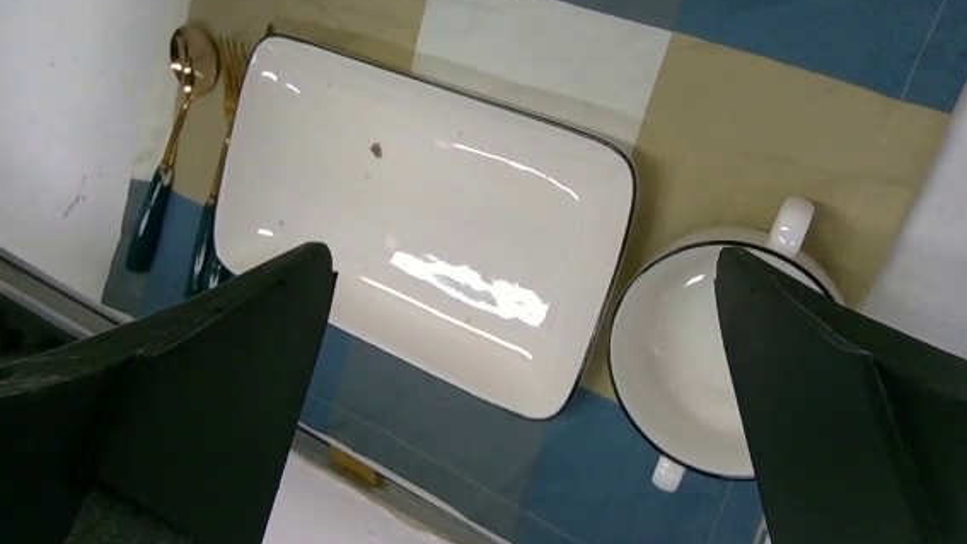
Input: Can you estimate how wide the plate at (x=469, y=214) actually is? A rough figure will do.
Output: 15 centimetres
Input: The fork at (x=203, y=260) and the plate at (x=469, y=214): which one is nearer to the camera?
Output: the plate
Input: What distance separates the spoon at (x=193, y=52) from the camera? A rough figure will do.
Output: 44 centimetres
